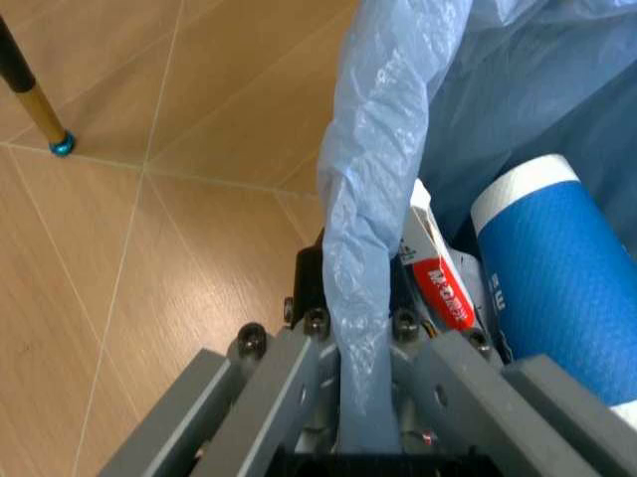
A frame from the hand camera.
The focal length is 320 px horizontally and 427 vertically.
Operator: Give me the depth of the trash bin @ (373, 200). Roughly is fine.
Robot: Estimated at 4 inches.
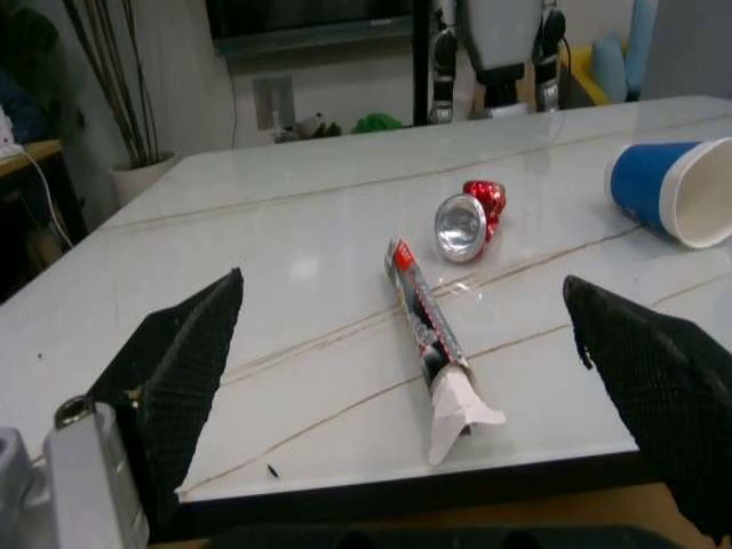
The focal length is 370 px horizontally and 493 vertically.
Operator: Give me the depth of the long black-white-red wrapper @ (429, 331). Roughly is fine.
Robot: Estimated at 11 inches.
